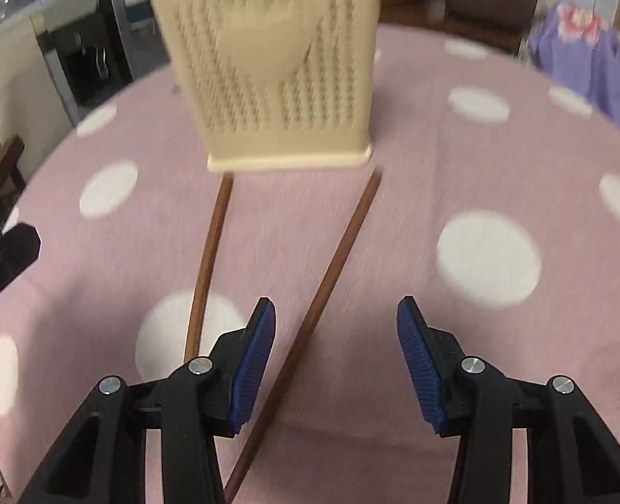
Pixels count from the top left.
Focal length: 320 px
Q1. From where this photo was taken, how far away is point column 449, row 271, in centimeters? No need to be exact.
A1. 17

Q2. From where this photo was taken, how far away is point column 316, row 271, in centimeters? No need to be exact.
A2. 18

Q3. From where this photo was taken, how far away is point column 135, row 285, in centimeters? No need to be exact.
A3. 19

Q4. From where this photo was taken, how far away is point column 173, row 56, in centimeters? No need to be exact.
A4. 16

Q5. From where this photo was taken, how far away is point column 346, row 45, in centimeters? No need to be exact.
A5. 16

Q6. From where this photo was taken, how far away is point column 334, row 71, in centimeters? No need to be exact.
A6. 17

